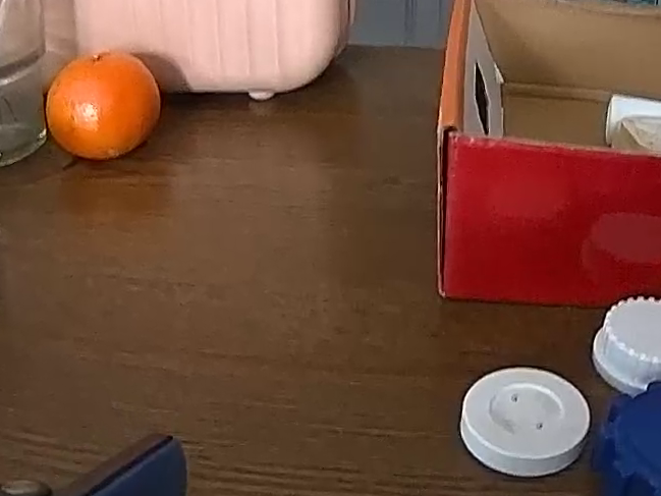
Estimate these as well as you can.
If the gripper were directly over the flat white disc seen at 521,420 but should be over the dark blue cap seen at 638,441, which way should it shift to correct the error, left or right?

Right

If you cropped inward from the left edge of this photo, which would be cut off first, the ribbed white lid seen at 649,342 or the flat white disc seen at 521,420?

The flat white disc

